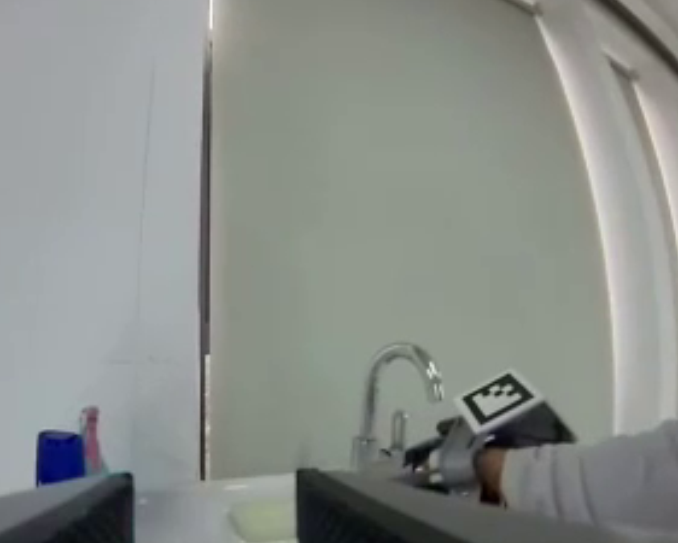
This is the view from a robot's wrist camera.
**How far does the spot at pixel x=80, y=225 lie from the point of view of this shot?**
47.2 cm.

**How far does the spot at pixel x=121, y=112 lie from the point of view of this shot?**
54.0 cm.

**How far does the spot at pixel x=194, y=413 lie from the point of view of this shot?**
49.4 cm.

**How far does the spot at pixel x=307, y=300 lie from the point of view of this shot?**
79.3 cm.

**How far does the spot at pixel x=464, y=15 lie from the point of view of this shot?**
135.6 cm.

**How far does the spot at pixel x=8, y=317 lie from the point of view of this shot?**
39.2 cm.

